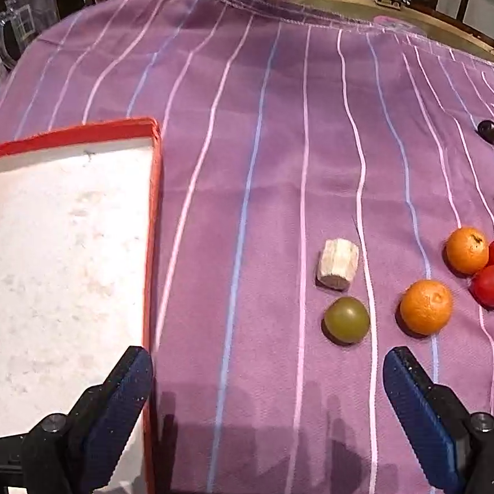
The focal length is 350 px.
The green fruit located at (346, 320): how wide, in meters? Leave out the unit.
0.026
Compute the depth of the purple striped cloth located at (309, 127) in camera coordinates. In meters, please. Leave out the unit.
0.296
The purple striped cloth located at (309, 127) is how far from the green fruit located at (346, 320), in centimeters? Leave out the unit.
18.6
